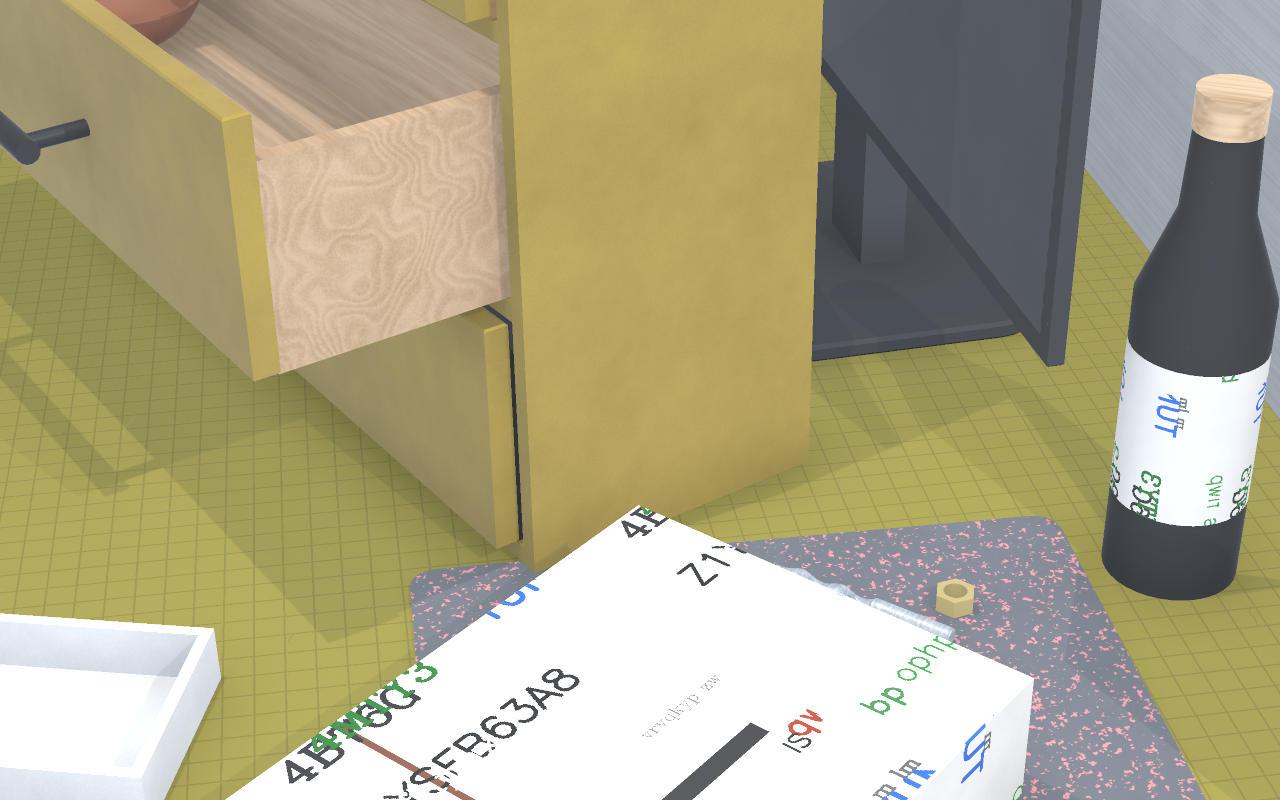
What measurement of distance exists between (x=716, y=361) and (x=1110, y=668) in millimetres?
222

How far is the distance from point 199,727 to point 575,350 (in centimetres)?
22.3

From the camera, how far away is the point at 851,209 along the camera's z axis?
1212 mm

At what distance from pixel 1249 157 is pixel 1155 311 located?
0.075 m

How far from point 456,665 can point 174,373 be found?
376 mm

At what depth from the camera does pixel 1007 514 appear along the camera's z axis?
39.89 inches

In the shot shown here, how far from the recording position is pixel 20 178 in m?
1.342

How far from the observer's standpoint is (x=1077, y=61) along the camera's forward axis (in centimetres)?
85.3

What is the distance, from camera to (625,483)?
98.4 cm

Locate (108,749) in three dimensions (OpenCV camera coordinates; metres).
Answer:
(-0.215, 0.141, 0.873)

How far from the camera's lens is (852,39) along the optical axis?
113.7 centimetres

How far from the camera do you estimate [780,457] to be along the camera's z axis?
3.406 feet

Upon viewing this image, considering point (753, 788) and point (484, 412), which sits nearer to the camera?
point (753, 788)

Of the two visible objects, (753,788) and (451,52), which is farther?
(451,52)

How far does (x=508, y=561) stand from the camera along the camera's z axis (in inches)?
38.82

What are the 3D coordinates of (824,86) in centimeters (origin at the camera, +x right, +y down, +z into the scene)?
(12.4, -21.1, 144.9)

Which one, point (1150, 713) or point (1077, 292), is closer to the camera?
point (1150, 713)
